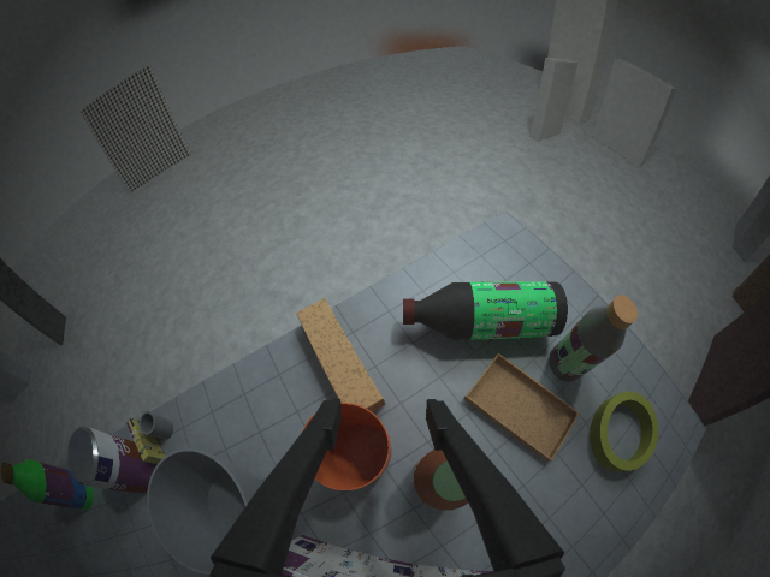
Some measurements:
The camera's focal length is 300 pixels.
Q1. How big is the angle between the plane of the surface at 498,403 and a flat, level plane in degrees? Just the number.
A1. 0

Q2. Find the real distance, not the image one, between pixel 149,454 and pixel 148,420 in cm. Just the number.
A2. 5.1

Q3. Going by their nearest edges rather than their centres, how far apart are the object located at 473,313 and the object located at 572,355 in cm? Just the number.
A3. 0.6

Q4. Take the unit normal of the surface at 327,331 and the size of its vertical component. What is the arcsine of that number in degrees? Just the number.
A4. 90

